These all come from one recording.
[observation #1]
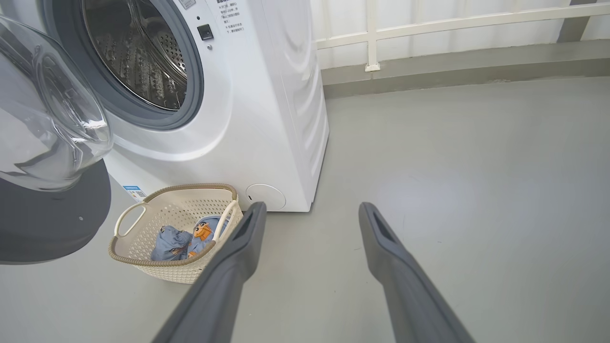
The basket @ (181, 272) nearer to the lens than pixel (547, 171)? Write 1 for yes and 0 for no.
1

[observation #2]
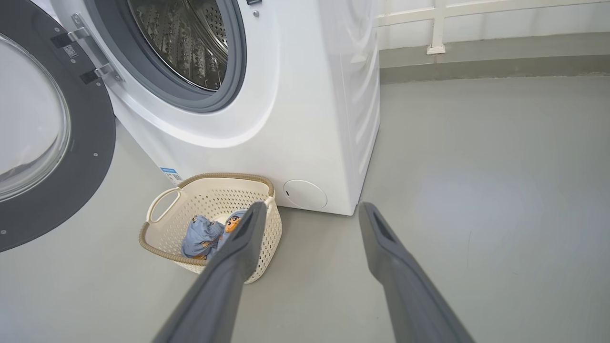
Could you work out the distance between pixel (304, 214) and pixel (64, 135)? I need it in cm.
51.2 cm

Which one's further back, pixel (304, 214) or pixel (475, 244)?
Pixel (304, 214)

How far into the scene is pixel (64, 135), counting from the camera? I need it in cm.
42.3 cm

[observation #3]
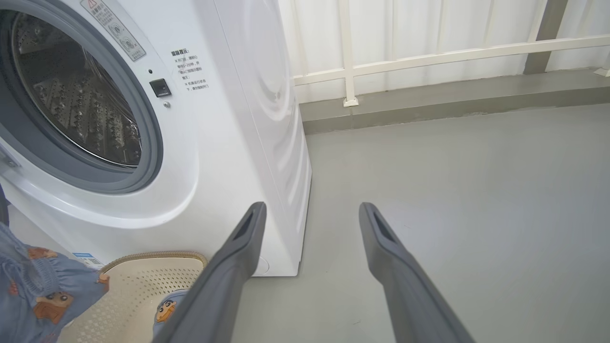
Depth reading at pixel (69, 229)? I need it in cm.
49.7 cm

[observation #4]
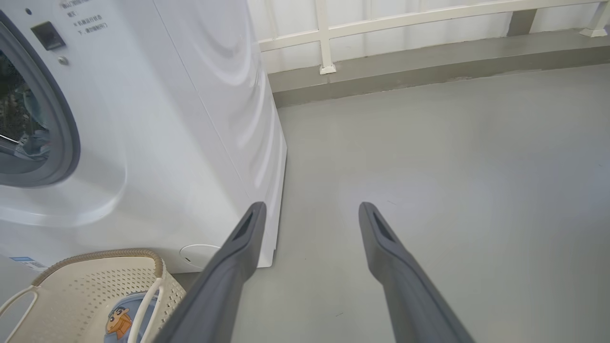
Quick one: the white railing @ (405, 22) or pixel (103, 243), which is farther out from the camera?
The white railing @ (405, 22)

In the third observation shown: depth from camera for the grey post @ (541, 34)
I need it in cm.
83.4 cm

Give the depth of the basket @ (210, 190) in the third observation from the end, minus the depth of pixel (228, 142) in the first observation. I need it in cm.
12.4 cm

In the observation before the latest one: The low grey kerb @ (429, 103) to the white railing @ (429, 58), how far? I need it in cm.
17.9 cm

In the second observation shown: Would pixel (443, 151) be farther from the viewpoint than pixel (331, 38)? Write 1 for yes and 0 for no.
1

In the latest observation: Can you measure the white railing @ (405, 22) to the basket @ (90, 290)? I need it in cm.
121.7 cm

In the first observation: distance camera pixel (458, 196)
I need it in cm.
56.3 cm

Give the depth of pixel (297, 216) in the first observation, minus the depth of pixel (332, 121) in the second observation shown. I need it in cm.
26.5 cm

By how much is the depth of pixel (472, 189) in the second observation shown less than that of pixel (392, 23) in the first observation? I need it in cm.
49.3 cm

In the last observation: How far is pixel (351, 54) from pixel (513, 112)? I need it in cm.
67.5 cm

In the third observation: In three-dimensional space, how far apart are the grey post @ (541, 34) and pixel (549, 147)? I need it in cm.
48.5 cm

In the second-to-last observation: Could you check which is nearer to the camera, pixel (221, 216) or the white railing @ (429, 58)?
Pixel (221, 216)

